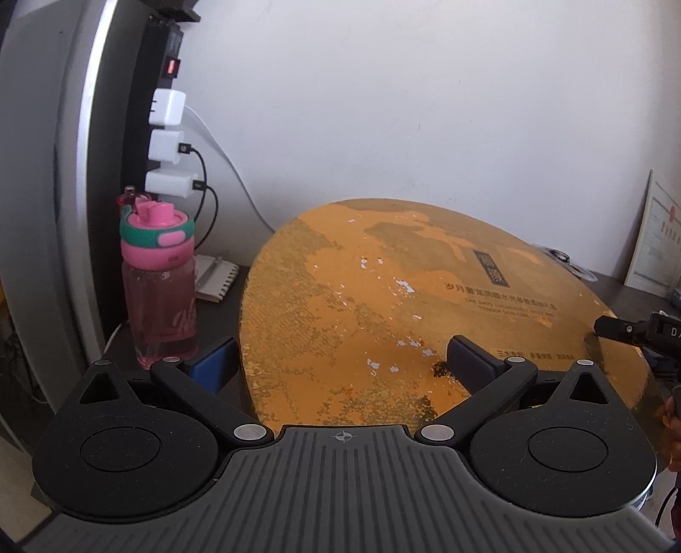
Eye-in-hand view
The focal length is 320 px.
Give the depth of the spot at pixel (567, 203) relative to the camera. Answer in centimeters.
Around 54.4 cm.
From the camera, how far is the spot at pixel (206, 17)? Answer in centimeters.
33.8 cm from the camera.
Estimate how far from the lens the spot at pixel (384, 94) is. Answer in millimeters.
I'd estimate 437 mm.
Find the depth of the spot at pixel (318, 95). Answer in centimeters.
The spot at pixel (318, 95) sits about 42.9 cm away.
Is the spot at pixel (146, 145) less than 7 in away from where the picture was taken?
No.
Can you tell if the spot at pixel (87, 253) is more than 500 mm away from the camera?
No.
